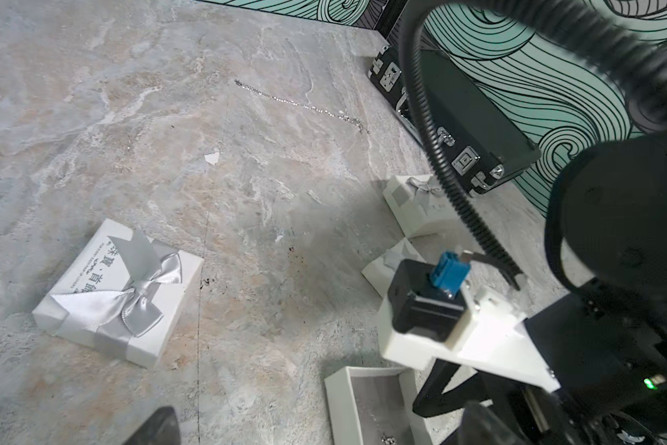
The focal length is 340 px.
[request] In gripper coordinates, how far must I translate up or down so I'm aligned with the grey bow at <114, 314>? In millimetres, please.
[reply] Down: 55 millimetres
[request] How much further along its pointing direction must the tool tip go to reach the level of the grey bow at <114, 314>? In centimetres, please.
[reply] 10.2 centimetres
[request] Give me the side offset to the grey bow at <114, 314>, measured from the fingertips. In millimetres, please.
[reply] Left: 127 millimetres
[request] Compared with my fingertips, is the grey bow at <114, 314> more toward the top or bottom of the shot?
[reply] Top
